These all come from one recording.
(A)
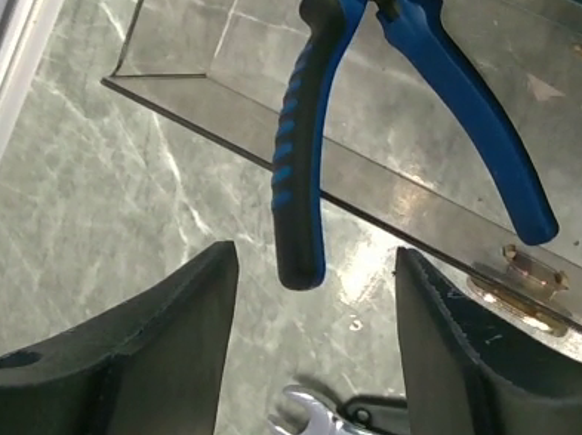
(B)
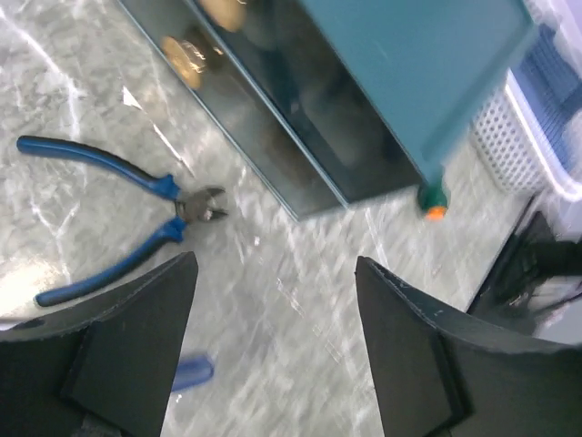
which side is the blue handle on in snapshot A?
Right.
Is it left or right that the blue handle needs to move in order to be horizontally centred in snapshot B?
Right.
